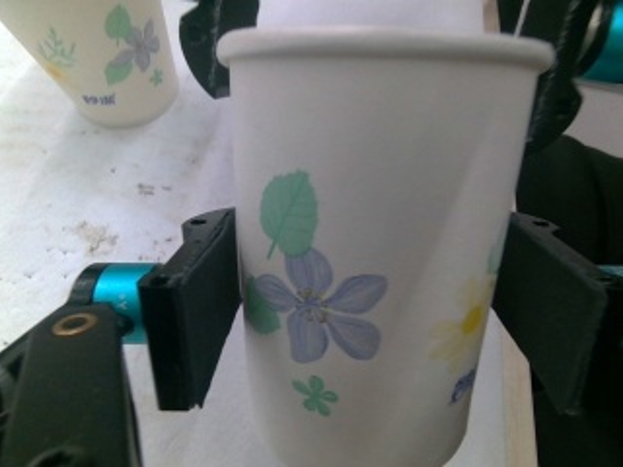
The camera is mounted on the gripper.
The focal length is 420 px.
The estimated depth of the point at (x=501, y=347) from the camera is 0.17 metres.
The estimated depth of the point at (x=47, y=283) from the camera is 0.18 metres.
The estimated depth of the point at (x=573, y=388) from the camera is 0.07 metres.
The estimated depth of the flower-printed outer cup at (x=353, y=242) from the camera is 0.06 metres.
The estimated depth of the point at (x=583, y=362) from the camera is 0.06 metres.
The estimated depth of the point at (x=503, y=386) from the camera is 0.16 metres.
